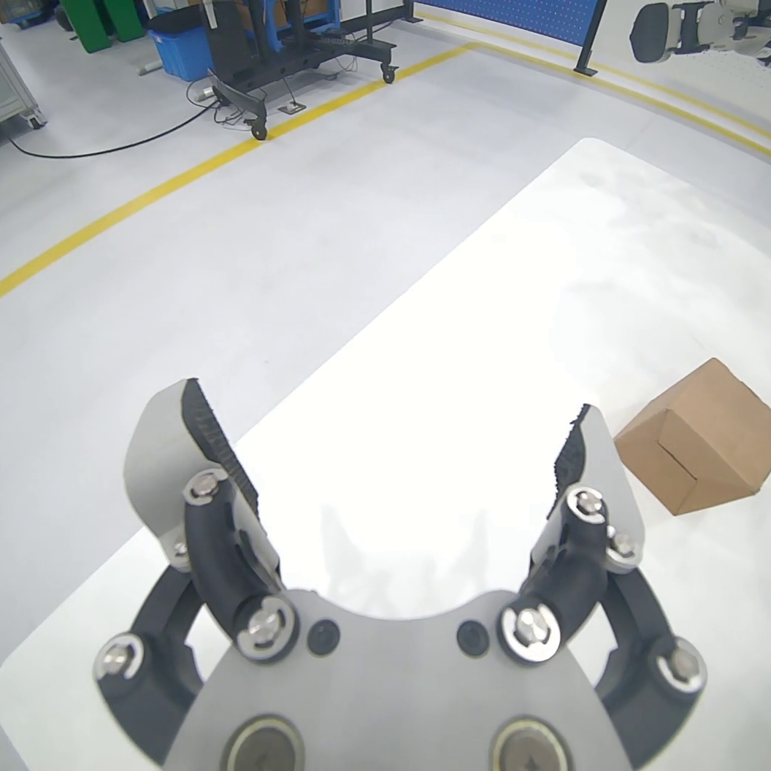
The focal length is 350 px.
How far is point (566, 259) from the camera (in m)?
0.438
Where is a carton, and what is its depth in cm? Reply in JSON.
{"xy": [704, 437], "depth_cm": 23.7}
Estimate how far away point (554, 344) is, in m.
0.371
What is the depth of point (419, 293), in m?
0.391
